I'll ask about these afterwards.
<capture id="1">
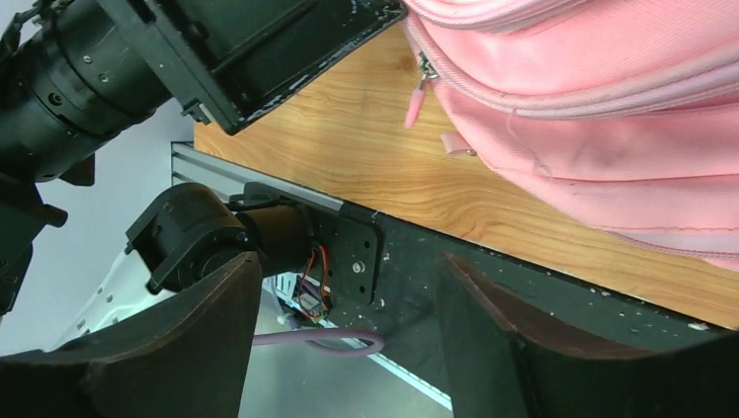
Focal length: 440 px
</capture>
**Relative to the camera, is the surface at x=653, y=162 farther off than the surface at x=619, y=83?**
yes

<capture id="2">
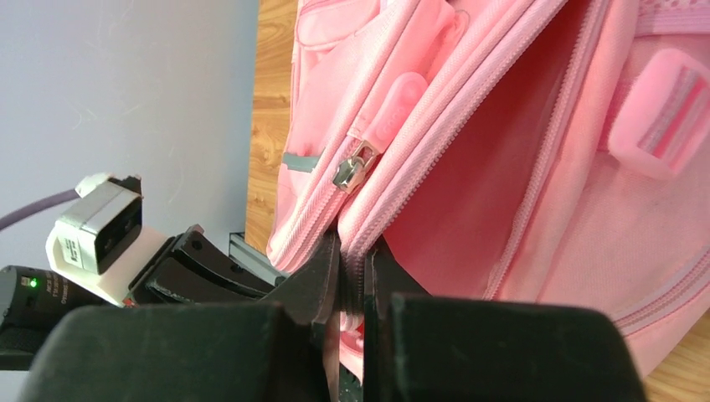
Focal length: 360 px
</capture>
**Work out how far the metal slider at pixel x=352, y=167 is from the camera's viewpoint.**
roughly 0.12 meters

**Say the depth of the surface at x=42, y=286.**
roughly 0.24 meters

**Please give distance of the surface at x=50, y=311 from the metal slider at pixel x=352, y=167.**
roughly 0.25 meters

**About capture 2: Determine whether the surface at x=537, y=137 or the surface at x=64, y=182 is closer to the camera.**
the surface at x=537, y=137

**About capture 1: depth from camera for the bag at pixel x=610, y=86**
roughly 0.12 meters

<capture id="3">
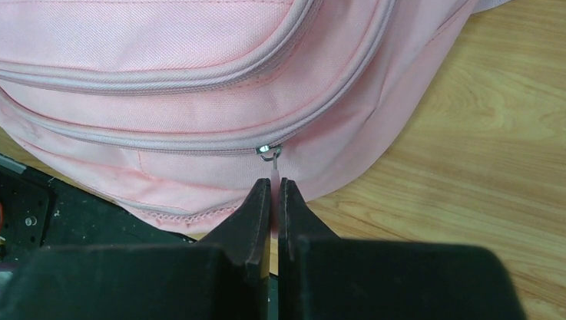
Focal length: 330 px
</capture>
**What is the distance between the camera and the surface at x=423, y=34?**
roughly 0.19 meters

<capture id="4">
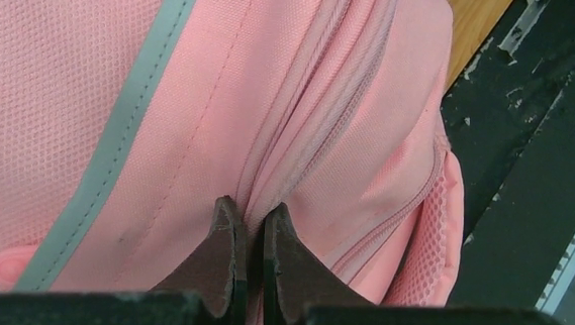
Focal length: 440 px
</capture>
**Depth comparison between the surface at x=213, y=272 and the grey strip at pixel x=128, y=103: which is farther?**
the grey strip at pixel x=128, y=103

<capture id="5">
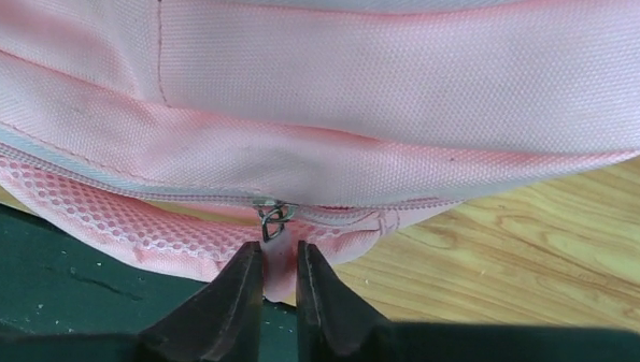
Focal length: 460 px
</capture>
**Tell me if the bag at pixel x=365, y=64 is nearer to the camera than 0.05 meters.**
no

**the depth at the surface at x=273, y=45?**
roughly 0.09 meters

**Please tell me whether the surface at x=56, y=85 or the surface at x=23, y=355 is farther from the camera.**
the surface at x=56, y=85

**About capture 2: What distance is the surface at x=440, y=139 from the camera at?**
roughly 0.10 meters

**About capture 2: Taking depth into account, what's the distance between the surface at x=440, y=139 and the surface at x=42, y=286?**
roughly 0.28 meters

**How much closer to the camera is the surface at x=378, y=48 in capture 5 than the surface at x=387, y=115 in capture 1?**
0.25 meters

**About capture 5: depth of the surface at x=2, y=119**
roughly 0.11 meters

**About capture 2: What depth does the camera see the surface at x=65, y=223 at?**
roughly 0.20 meters

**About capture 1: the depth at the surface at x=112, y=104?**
roughly 0.19 meters

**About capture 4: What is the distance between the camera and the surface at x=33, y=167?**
roughly 0.13 meters

